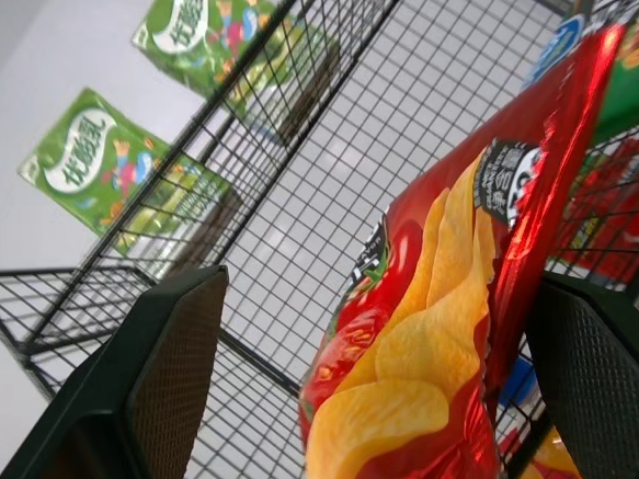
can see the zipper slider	nope
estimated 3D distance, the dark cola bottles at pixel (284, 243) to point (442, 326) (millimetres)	not in the image
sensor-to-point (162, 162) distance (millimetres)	185
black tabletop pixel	no black tabletop in view
